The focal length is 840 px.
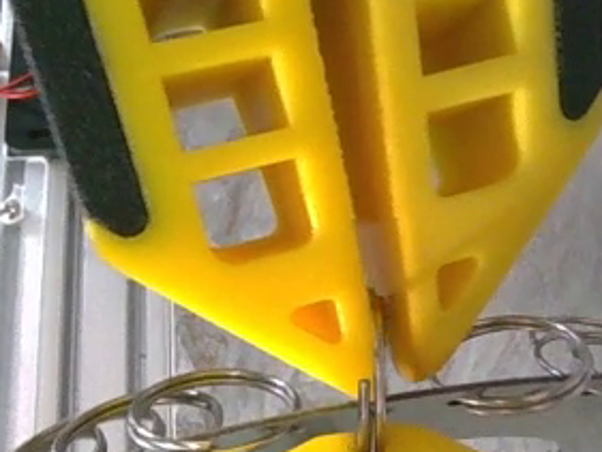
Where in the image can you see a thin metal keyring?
(369, 395)

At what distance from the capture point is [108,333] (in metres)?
0.403

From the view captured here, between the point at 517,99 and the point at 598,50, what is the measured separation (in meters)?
0.011

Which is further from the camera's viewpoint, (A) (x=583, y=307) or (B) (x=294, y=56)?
(A) (x=583, y=307)

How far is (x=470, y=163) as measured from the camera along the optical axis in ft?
0.307

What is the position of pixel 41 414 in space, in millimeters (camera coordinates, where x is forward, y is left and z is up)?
(389, 115, -83)

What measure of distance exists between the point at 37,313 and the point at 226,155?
34.8 centimetres

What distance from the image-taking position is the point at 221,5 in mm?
88

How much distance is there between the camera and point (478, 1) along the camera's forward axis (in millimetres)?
84

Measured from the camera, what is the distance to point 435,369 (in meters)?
0.096

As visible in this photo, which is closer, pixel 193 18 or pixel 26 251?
pixel 193 18

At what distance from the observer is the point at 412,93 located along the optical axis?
8.2cm

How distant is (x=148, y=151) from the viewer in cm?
7.9

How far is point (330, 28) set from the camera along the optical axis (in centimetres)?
9.0

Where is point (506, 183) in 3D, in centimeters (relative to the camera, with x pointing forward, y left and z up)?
(8.8, -2.2, 0.5)

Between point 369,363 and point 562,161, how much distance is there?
30 millimetres

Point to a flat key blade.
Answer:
(573, 431)

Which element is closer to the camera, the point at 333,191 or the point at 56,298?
the point at 333,191
